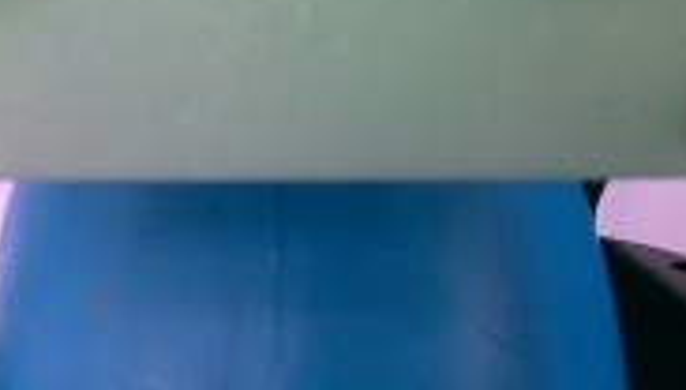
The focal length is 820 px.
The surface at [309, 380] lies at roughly 64 mm from the camera.
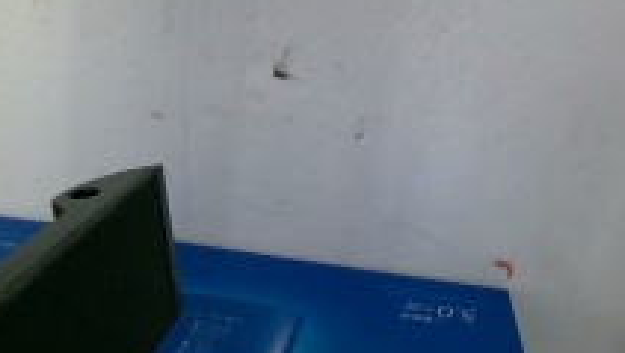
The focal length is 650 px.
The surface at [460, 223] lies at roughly 290 mm from the camera.
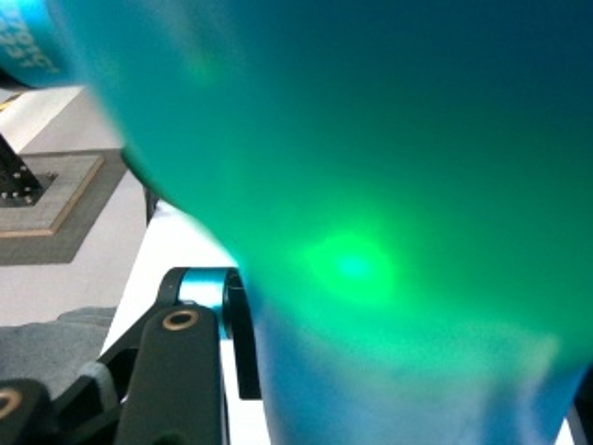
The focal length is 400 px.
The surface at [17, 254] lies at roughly 1267 mm from the camera.
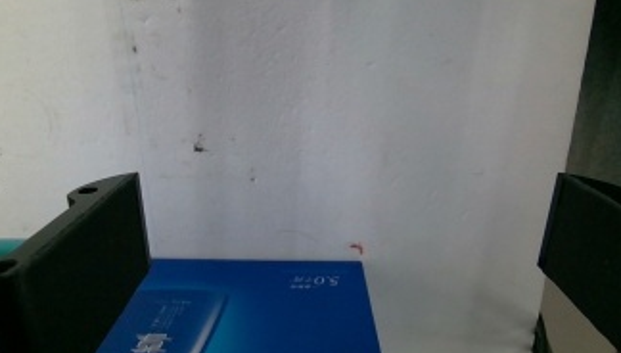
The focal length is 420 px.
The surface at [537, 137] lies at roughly 287 mm from the camera.
